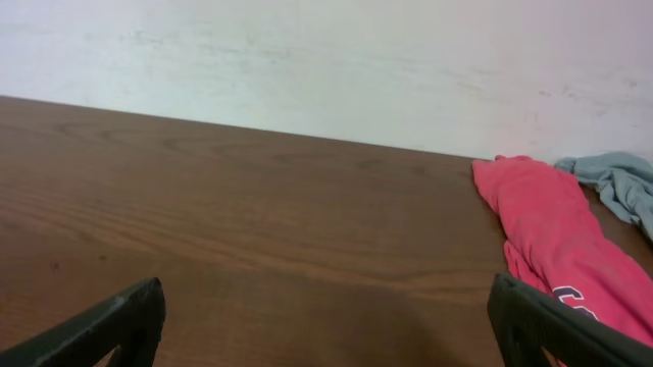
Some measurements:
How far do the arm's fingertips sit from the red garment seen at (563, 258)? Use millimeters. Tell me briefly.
Estimated at 337 mm.

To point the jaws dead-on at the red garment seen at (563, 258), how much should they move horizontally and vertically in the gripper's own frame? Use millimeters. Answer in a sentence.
Move 239 mm right and 134 mm down.

